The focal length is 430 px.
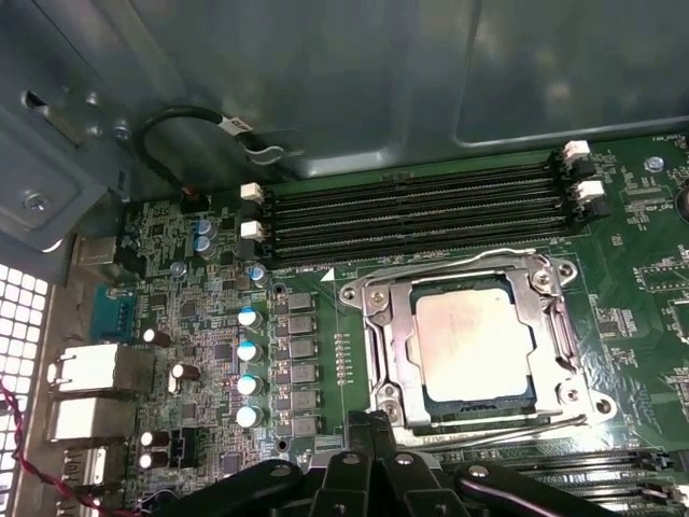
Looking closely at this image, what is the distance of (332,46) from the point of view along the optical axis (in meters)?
0.146

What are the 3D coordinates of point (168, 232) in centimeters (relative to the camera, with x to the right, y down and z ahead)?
(-8.9, -1.6, 21.4)

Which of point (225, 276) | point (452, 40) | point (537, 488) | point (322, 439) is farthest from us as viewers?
point (225, 276)

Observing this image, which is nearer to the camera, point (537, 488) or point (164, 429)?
point (537, 488)

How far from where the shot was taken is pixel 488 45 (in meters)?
0.149

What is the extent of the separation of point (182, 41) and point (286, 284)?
104 millimetres

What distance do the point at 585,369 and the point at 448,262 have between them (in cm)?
6.9

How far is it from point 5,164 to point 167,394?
0.107 m

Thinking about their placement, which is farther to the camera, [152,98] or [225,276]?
[225,276]

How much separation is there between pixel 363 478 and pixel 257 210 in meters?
0.128

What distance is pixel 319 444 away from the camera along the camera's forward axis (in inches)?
6.71

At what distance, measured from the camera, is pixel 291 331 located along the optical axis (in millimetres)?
182

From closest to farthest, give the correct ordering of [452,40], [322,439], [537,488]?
[537,488] → [452,40] → [322,439]

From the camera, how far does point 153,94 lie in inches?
6.25

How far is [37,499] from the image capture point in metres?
0.150

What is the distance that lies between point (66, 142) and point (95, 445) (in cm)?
11.4

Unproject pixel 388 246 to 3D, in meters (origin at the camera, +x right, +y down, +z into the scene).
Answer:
(0.020, -0.008, 0.193)

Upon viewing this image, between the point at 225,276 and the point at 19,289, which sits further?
the point at 225,276

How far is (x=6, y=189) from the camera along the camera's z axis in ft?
0.447

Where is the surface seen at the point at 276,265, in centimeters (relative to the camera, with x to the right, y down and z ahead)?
(-3.1, 0.1, 19.6)

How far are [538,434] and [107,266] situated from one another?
19.0 centimetres

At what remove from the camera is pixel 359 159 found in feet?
0.688

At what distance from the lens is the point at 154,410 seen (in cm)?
18.3
